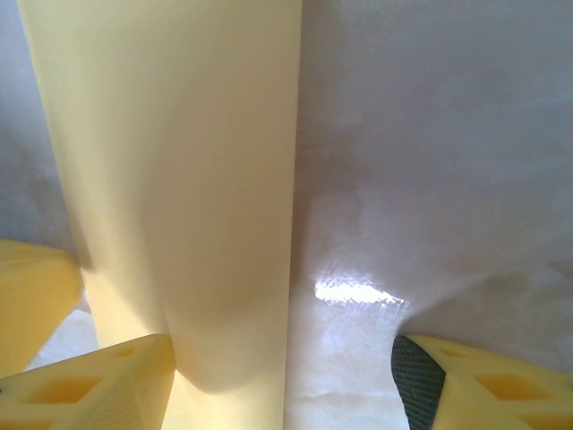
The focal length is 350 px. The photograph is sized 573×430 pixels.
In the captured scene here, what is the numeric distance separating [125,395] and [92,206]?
0.213 ft

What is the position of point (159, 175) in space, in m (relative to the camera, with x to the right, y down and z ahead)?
(-0.035, -0.012, 0.097)

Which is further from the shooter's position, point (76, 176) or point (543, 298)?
point (76, 176)

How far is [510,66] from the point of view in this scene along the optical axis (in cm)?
6.3

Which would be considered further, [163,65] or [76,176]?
[76,176]

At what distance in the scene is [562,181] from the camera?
0.218 ft

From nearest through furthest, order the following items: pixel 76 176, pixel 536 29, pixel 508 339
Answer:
pixel 536 29, pixel 508 339, pixel 76 176

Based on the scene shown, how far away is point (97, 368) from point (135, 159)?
54mm

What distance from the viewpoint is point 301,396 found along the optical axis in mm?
112

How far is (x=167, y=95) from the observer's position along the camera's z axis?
0.286 ft

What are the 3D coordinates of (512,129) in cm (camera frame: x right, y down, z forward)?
(4.3, -1.7, 6.6)

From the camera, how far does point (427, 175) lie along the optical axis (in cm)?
7.5

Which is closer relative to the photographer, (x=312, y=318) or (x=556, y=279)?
(x=556, y=279)

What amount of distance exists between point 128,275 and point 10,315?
32 millimetres

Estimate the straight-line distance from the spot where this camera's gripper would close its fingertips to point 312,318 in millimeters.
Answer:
12

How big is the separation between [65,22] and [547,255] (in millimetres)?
128

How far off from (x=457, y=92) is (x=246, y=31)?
0.148 feet

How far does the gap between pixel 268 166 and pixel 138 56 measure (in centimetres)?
4.2

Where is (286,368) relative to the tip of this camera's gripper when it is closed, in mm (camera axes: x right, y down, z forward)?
(-1, 12, 17)

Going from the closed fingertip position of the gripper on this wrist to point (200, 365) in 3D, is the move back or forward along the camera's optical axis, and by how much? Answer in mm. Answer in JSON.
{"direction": "forward", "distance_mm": 22}

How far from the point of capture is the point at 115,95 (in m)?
0.09

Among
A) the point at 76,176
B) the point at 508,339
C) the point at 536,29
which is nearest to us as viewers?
the point at 536,29

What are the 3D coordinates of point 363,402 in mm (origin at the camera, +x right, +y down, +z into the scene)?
(23, 55, 104)

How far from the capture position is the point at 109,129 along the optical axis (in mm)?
98

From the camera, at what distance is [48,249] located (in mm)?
117

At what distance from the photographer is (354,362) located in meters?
0.10

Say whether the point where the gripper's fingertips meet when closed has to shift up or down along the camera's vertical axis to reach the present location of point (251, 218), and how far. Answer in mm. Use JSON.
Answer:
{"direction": "up", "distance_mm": 36}
